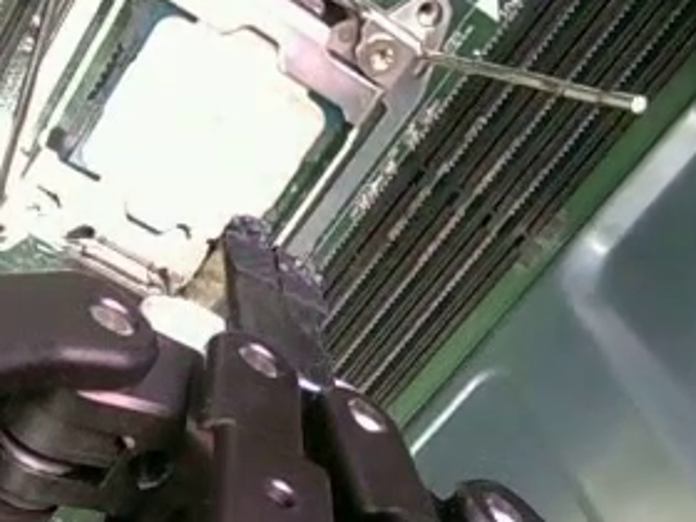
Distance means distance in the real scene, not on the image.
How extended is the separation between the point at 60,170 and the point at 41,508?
4.99 inches

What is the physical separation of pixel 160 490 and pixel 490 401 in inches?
6.02

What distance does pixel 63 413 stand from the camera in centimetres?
10.2

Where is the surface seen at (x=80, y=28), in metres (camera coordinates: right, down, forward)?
(-0.057, -0.049, 0.209)

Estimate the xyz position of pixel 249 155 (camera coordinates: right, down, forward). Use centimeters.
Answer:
(-2.2, -2.3, 22.2)

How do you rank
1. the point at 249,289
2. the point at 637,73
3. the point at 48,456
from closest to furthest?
1. the point at 48,456
2. the point at 249,289
3. the point at 637,73

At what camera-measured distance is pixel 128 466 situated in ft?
0.356

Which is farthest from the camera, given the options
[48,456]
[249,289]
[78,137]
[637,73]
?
[637,73]

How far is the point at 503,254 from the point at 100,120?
100mm

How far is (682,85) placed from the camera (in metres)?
0.240

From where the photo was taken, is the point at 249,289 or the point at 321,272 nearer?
the point at 249,289

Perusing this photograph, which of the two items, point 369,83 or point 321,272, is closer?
point 369,83

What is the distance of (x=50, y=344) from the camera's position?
0.323 ft

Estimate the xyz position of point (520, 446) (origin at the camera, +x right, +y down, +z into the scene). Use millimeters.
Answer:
(39, 42, 231)

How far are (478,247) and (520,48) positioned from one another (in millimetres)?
47

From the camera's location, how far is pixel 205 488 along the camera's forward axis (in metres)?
0.089

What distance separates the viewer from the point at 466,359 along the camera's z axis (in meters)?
0.262

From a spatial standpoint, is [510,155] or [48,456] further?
[510,155]

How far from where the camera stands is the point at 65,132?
21.5 centimetres

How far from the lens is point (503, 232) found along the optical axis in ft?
0.808

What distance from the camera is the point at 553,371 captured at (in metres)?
0.235

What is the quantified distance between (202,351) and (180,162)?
3.86 inches

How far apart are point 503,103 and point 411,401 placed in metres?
0.079
